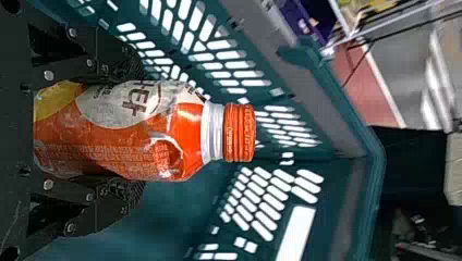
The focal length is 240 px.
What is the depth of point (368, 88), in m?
3.047
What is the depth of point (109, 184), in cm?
13.9
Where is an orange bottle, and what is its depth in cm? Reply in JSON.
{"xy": [142, 129], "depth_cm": 13.3}
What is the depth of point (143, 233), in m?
0.336
